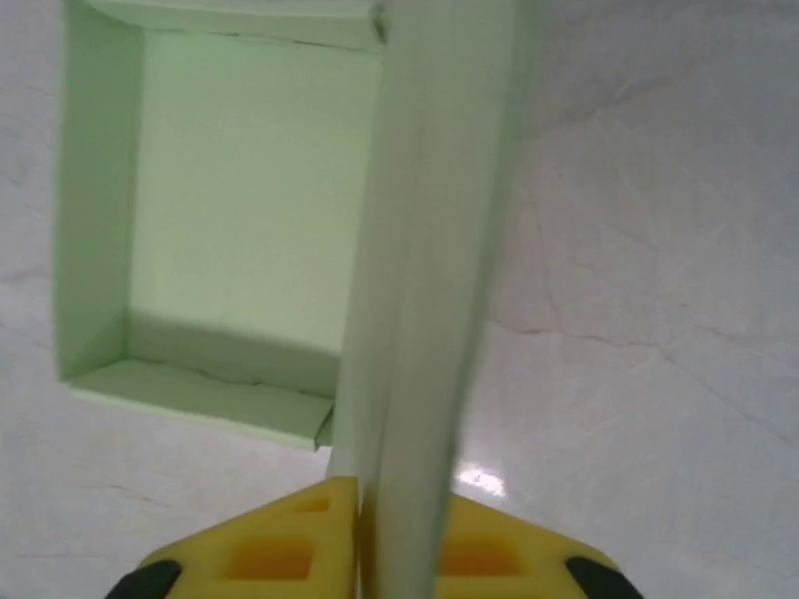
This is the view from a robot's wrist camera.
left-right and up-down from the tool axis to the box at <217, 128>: Left 62 mm and up 42 mm.
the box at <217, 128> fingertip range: 174 mm.
